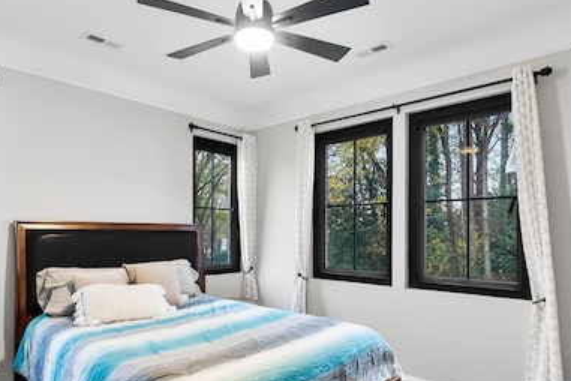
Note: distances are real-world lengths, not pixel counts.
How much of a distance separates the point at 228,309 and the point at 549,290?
211 cm

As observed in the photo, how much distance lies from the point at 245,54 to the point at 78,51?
1.26 metres

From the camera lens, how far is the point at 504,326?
114 inches

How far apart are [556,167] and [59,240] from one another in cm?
349

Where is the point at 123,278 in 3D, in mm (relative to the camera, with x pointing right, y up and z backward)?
(-1225, -666, -2913)

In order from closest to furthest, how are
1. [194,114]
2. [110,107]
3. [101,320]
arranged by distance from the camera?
[101,320] < [110,107] < [194,114]

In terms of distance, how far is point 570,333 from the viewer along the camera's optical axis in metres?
2.65

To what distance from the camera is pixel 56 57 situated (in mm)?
3053

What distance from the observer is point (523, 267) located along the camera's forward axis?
113 inches

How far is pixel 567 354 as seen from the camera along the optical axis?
2642mm

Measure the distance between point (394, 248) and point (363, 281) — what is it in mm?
442

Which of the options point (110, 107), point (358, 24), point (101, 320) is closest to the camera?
point (101, 320)

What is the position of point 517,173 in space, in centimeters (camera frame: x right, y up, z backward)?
(154, 10, -285)

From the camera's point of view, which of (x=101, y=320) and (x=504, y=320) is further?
(x=504, y=320)

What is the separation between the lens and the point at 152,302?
264cm

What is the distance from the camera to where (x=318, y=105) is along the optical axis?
411 cm

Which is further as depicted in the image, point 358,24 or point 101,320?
point 358,24

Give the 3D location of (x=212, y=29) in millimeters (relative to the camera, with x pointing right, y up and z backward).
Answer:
(-505, 1064, -2800)

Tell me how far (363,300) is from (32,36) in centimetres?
332

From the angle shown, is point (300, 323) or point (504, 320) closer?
point (300, 323)

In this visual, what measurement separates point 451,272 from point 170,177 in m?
2.62

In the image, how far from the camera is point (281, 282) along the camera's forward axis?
13.8 feet

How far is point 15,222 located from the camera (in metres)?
2.75
